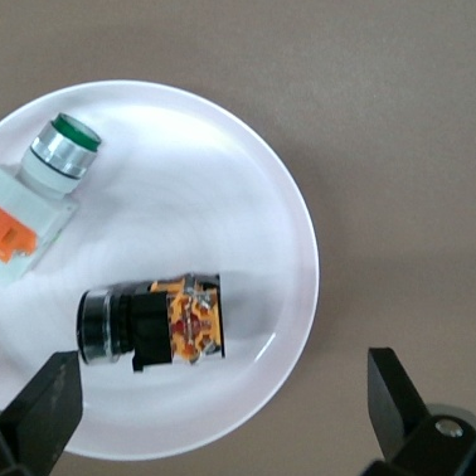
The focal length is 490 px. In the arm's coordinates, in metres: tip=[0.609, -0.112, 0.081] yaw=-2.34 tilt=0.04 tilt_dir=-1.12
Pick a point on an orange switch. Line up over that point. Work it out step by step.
Orange switch: at (153, 320)
Spot straight below the gripper: (230, 285)
Error right in the picture: about -0.035 m
Error up in the picture: about -0.008 m
Picture right, in the arm's axes = (cos(yaw), sin(yaw)) = (cos(-2.34), sin(-2.34)) = (-0.696, -0.718)
Picture up, in the arm's axes = (-sin(yaw), cos(yaw)) = (0.718, -0.696)
Move = error right * picture right + error up * picture up = -0.035 * (-0.696, -0.718) + (-0.008) * (0.718, -0.696) = (0.019, 0.031) m
Target = tip + move = (0.609, -0.112) + (0.019, 0.031) = (0.628, -0.081) m
Length of the move = sqrt(0.019^2 + 0.031^2) = 0.036 m
Lined up before the move (within 0.02 m)? 0.036 >= 0.02, so no
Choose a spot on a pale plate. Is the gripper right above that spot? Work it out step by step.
Pale plate: at (266, 192)
Spot straight below the gripper: (230, 285)
Error right in the picture: about 0.018 m
Error up in the picture: about 0.048 m
Picture right, in the arm's axes = (cos(yaw), sin(yaw)) = (cos(-2.34), sin(-2.34)) = (-0.696, -0.718)
Picture up, in the arm's axes = (-sin(yaw), cos(yaw)) = (0.718, -0.696)
Move = error right * picture right + error up * picture up = 0.018 * (-0.696, -0.718) + 0.048 * (0.718, -0.696) = (0.022, -0.046) m
Target = tip + move = (0.609, -0.112) + (0.022, -0.046) = (0.631, -0.158) m
Length of the move = sqrt(0.022^2 + (-0.046)^2) = 0.051 m
Lined up (within 0.02 m)? 0.051 >= 0.02, so no
